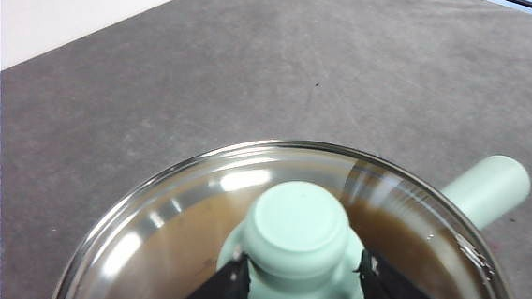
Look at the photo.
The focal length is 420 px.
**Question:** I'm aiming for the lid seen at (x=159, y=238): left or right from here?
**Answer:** Left, I think.

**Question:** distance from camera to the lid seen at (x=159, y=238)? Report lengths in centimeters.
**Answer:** Roughly 17.6 centimetres.

